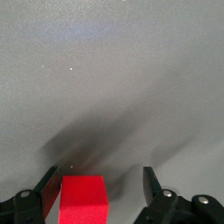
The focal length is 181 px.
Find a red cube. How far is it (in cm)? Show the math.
Location: (83, 199)
Endpoints: (60, 199), (108, 199)
Apparent size = 108 - 60 = 48 px
Actual size ≈ 3.3 cm
Distance from the camera = focal length × actual size / apparent size = 181 × 3.3 / 48 = 12.4 cm
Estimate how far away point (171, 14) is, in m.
0.136
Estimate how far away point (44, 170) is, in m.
0.148
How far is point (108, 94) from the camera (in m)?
0.142
